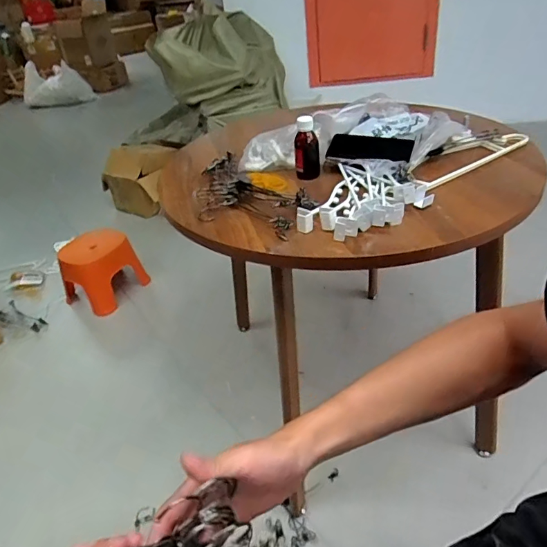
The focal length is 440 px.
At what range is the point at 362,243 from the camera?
0.645 metres

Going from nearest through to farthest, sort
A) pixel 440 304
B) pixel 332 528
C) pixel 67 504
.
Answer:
pixel 332 528 → pixel 67 504 → pixel 440 304

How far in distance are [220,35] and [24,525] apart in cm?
178.3

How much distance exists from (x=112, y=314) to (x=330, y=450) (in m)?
1.352

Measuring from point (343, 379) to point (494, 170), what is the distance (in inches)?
43.16

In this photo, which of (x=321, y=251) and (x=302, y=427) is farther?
(x=321, y=251)

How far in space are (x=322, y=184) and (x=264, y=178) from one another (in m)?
0.111

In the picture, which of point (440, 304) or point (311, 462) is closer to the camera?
point (311, 462)

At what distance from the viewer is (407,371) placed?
43.0cm

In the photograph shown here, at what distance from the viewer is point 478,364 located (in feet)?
1.397

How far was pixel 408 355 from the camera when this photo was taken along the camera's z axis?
43.9 centimetres

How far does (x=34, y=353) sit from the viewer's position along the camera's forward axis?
1568mm

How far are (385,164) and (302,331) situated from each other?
976 mm

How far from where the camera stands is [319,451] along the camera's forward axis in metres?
0.410

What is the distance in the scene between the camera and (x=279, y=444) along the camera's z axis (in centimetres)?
39.9

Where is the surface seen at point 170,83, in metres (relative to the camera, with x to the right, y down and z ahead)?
(-0.444, -0.821, 1.872)

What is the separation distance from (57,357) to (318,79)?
2.159 metres

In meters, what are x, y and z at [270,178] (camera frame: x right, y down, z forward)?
(-0.006, -0.178, 0.820)

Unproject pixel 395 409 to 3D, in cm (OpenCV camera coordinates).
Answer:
(11.7, 13.0, 42.7)

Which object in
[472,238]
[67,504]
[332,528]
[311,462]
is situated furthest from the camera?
[67,504]

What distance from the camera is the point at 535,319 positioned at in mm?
422

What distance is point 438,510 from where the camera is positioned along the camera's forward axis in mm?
968

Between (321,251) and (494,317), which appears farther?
(321,251)
